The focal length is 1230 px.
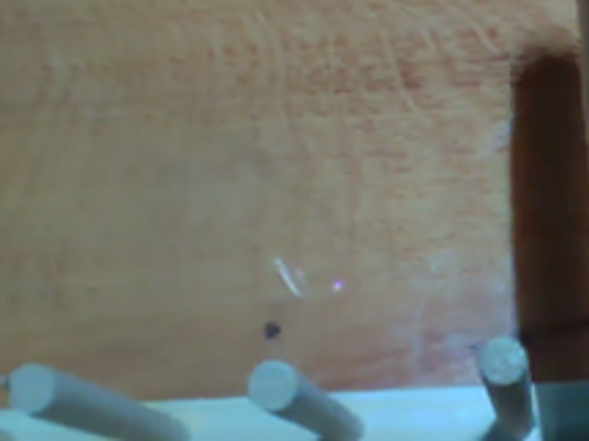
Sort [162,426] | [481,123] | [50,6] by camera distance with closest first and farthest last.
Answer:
[162,426], [481,123], [50,6]

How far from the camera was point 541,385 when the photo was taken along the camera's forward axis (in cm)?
30.7

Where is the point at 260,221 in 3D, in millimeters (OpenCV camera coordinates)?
(-9, 0, 341)

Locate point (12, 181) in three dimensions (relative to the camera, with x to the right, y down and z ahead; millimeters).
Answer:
(-76, -10, 357)

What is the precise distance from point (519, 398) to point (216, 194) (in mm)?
124

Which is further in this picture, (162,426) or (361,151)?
(361,151)

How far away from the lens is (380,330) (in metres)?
0.327

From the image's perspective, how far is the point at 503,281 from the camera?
32.4cm

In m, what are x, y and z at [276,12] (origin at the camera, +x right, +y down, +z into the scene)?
(-0.005, -0.059, 0.358)

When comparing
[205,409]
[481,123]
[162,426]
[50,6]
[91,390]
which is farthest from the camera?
[50,6]

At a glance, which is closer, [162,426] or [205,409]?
[162,426]

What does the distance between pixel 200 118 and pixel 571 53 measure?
0.344ft

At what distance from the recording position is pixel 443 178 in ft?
1.102

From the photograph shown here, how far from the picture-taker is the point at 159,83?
1.175ft

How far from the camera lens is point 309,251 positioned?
336 millimetres

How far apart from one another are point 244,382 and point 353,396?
3.3 centimetres

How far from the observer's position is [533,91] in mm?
338

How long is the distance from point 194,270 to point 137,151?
3.9 cm

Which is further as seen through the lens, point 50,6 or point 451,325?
point 50,6

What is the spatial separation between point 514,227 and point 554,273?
17mm

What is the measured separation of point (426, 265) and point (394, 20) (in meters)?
0.072

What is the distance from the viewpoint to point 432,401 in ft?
1.008

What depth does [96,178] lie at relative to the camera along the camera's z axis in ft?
1.159
